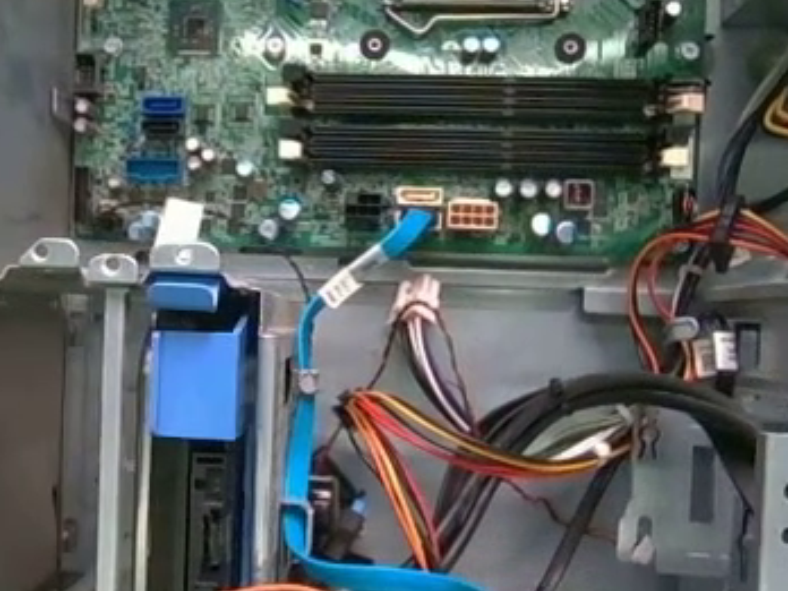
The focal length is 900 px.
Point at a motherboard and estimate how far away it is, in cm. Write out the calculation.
Location: (374, 1)
Opposite edges: (80, 23), (705, 23)
Size in pixels = 705 - 80 = 625 px
True size: about 24.7 cm
Depth = focal length * true size / size in pixels = 900 * 24.7 / 625 = 35.6 cm
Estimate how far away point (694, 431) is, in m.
0.304
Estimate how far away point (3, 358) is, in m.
0.316
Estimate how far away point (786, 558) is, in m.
0.203
